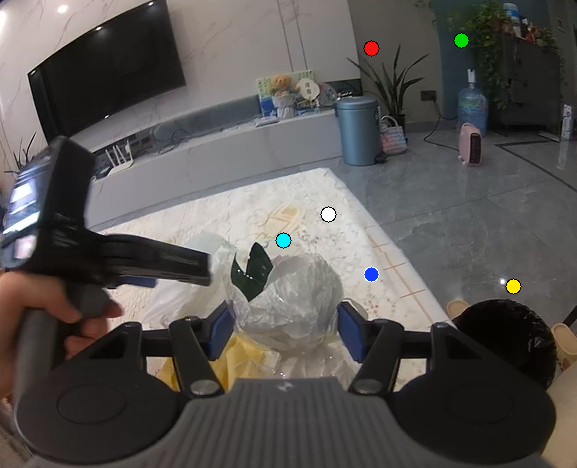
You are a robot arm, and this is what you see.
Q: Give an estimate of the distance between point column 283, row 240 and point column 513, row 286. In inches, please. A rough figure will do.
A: 30 inches
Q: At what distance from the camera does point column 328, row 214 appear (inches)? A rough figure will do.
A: 16 inches
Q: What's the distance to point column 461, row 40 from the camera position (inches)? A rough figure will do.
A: 60 inches
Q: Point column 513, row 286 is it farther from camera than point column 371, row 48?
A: no
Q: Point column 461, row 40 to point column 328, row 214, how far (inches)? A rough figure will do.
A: 94 inches
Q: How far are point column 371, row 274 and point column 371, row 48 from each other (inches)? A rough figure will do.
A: 78 inches
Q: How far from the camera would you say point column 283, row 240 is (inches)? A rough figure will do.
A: 15 inches
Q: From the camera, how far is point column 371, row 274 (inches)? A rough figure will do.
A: 11 inches
